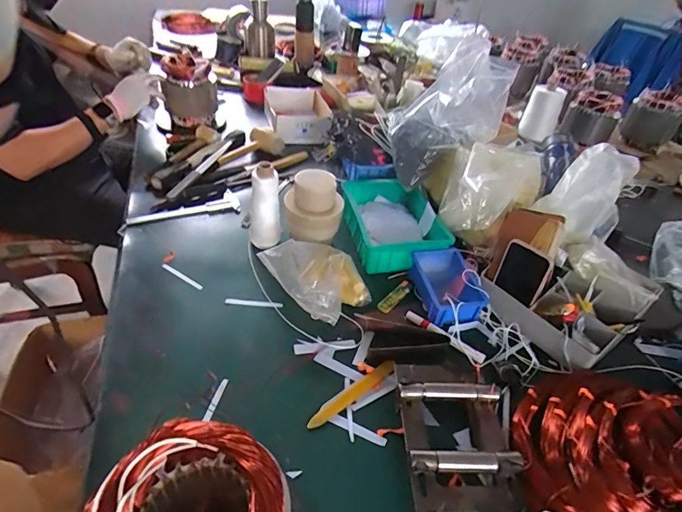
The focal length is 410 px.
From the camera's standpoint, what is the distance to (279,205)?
0.778m

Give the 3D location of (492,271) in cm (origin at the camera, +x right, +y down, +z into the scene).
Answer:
(27.0, 2.8, 73.8)

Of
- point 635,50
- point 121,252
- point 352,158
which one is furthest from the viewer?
point 635,50

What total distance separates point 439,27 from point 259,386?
1915mm

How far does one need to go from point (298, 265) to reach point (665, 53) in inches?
90.60

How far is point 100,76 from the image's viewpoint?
3.790 ft

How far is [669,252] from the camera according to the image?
2.716 feet

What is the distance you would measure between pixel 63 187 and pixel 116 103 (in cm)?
28.7

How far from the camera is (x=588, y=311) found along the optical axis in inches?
25.22

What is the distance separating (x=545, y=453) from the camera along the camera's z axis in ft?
1.823

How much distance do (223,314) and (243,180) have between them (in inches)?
16.63

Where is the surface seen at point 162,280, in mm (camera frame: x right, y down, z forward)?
(-320, 44, 741)

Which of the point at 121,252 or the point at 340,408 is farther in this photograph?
the point at 121,252

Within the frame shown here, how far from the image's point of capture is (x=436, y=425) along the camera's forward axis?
57.8 cm

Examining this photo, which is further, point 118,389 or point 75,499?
point 75,499

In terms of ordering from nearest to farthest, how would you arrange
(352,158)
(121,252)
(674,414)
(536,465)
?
1. (536,465)
2. (674,414)
3. (121,252)
4. (352,158)

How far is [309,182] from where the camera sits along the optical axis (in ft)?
2.482

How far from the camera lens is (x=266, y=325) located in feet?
2.267

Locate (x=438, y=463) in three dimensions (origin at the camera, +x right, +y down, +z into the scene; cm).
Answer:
(11.5, 24.4, 48.7)

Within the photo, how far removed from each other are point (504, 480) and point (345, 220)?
0.570 m

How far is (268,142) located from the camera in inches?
44.89

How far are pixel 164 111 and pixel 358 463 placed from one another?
3.497 feet

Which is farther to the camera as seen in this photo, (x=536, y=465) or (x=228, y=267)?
(x=228, y=267)
